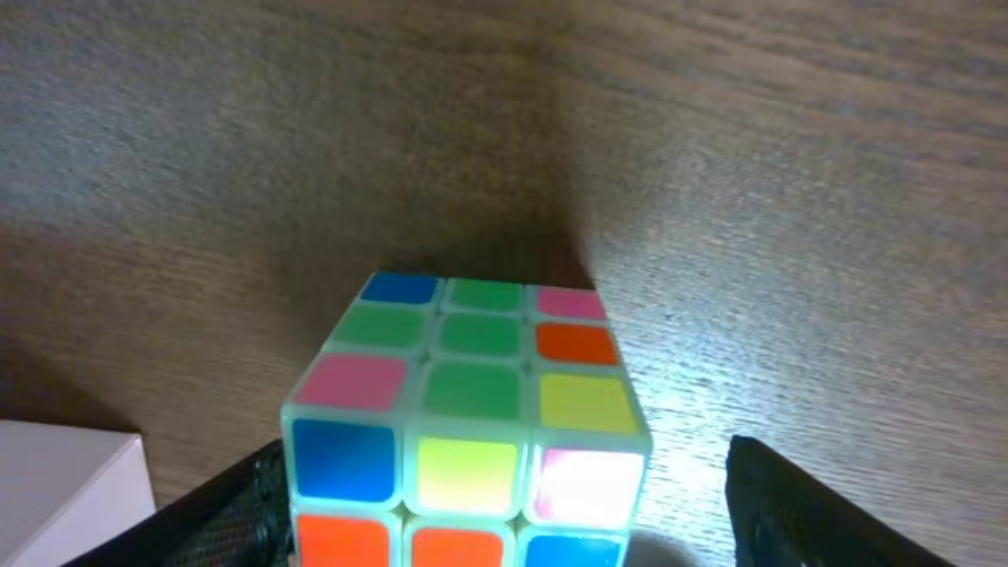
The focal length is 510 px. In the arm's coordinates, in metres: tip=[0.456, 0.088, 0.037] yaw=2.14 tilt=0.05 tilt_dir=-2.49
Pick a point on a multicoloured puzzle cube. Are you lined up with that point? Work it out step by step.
Multicoloured puzzle cube: at (466, 438)
Going straight down, the gripper lands at: (498, 469)
Gap right in the picture ≈ -0.005 m
Gap up in the picture ≈ 0.018 m
Picture right, in the arm's axes = (cos(yaw), sin(yaw)) = (cos(2.14), sin(2.14)) = (-0.539, 0.842)
Picture up, in the arm's axes = (-sin(yaw), cos(yaw)) = (-0.842, -0.539)
Move = gap right × picture right + gap up × picture up = -0.005 × (-0.539, 0.842) + 0.018 × (-0.842, -0.539) = (-0.012, -0.014) m
Goal = tip + move = (0.456, 0.088) + (-0.012, -0.014) = (0.444, 0.074) m
Length of the move = √((-0.012)² + (-0.014)²) = 0.018 m
Lined up (within 0.02 m)? 0.018 < 0.02, so yes
